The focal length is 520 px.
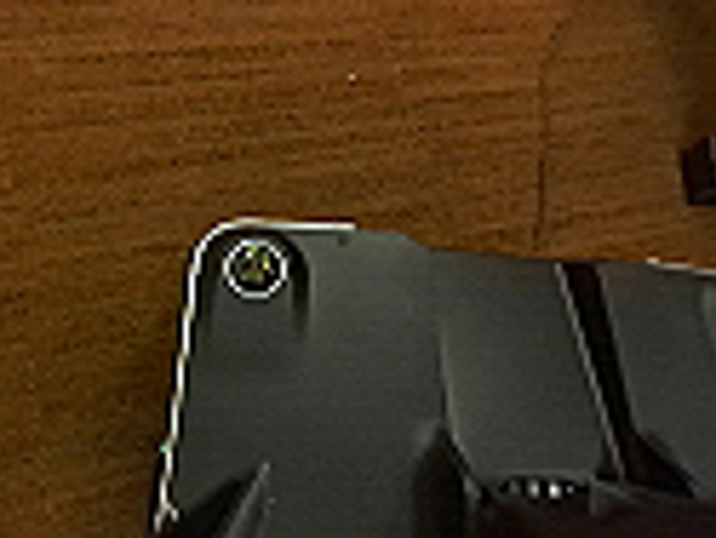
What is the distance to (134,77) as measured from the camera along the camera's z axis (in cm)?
77.5

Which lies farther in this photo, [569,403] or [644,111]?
[644,111]

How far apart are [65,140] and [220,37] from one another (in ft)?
0.94

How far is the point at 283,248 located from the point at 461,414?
223mm

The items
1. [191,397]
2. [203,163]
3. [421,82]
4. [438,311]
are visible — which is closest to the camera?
[191,397]

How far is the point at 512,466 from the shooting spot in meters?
0.47

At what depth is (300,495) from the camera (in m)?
0.41

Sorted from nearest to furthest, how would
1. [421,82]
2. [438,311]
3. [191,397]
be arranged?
[191,397], [438,311], [421,82]

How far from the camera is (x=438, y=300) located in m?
0.52

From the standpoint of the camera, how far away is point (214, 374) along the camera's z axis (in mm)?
425

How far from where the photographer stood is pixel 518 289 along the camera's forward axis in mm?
545

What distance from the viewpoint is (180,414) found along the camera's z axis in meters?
0.41

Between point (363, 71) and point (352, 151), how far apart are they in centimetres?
15.2

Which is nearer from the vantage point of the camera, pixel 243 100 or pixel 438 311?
pixel 438 311

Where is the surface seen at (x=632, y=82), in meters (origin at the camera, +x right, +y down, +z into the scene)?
(0.518, -0.352, 0.997)

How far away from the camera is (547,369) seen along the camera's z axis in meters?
0.52

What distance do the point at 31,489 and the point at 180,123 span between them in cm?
53.3

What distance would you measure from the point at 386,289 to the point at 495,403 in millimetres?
150

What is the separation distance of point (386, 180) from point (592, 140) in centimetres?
40.3

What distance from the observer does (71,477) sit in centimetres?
64.2

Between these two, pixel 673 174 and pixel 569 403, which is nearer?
pixel 569 403

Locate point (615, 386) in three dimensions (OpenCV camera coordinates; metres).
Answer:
(0.253, 0.116, 0.519)

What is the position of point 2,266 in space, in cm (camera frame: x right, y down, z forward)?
(-47.5, -0.4, 68.2)
